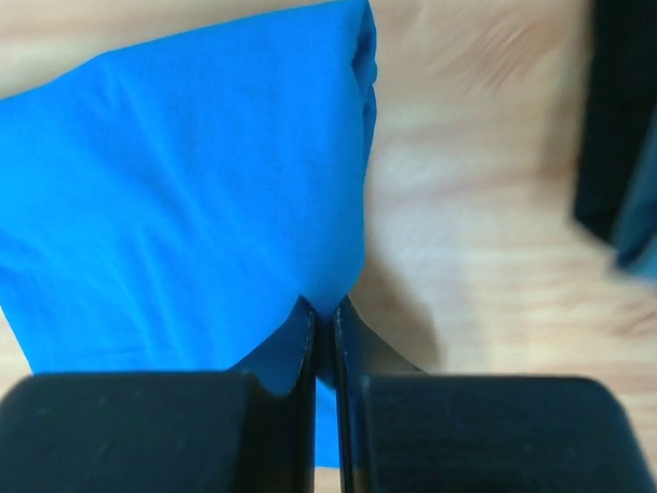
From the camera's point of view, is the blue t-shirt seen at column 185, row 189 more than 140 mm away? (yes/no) yes
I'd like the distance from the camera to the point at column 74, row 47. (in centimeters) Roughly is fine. about 18 cm
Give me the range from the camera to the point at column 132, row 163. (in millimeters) about 183 mm
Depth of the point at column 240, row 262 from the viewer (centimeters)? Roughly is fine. about 19 cm
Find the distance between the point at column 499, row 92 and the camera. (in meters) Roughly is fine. about 0.18 m
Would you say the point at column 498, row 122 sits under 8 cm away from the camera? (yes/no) no
